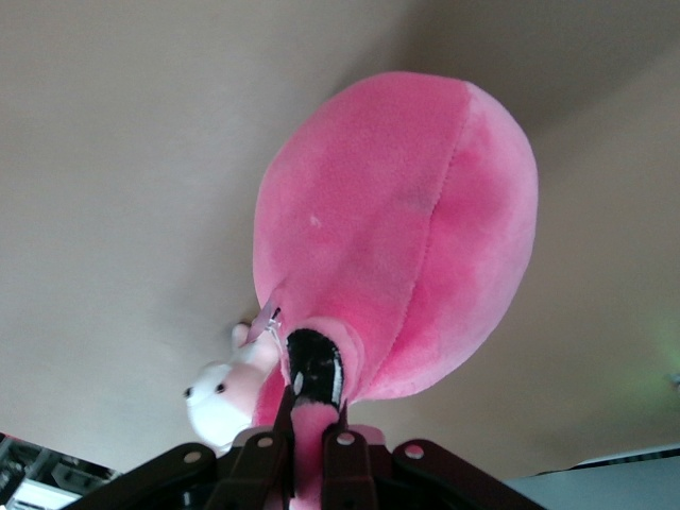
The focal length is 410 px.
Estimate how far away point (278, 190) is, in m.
0.184
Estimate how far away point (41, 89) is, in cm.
39.3
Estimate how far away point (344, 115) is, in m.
0.179
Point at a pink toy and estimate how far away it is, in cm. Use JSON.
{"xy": [395, 215], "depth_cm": 16.4}
